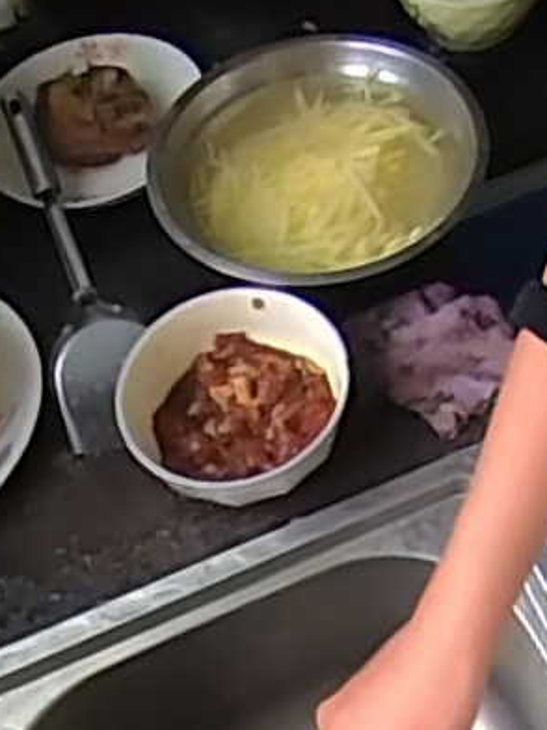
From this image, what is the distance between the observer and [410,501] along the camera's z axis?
0.70 meters

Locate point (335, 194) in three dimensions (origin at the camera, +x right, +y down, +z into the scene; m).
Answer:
(0.044, -0.119, 0.790)

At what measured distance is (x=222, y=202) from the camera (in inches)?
32.16

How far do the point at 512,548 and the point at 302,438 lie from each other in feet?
0.72

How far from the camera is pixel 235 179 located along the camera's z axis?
827 mm

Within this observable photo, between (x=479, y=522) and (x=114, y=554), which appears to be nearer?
(x=479, y=522)

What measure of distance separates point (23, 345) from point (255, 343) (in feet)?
0.57

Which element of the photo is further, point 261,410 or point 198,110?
point 198,110

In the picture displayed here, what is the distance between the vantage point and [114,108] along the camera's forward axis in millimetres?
894

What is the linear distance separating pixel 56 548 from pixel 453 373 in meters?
0.28

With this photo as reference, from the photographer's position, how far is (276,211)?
80.0 centimetres

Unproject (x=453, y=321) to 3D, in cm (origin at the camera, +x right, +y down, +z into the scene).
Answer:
(11.9, -2.9, 74.6)

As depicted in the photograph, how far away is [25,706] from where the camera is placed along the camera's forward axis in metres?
0.69

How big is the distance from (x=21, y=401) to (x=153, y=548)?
13.7cm

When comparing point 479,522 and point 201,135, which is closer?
point 479,522

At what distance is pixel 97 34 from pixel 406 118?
0.979 feet

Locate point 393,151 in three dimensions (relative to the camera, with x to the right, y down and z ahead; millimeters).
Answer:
(87, -155, 815)

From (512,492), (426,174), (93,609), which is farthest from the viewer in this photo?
(426,174)

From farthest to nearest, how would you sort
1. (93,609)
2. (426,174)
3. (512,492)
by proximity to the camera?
(426,174)
(93,609)
(512,492)

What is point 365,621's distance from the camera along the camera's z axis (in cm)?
80.7

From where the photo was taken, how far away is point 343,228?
0.78m

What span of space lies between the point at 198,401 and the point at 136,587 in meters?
0.12

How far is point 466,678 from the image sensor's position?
493 millimetres
